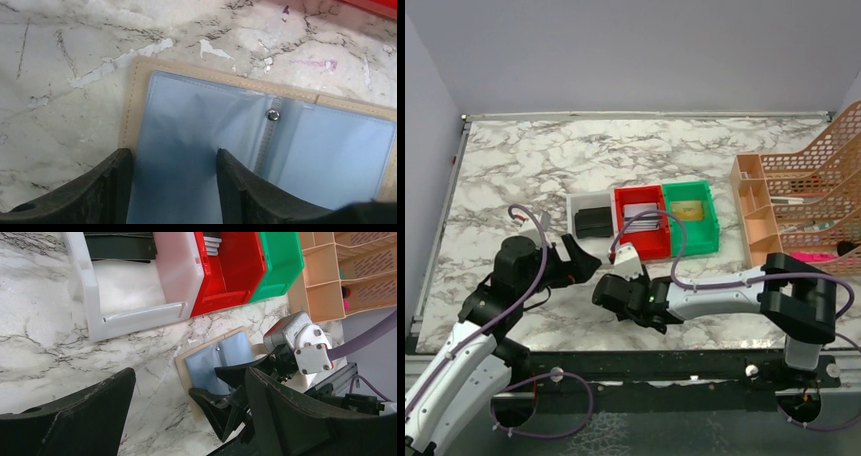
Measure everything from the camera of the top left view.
Question: Report the depth value at the marble table at column 9, row 62. [centimetres]
Answer: 14.1 centimeters

Question: Give me the direct distance from the spot at pixel column 119, row 168 to the tan folding card holder at column 306, row 151. [centimetres]
Answer: 10.7 centimeters

Question: What's the camera depth reading for the tan folding card holder at column 306, row 151? [centimetres]
Answer: 16.0 centimeters

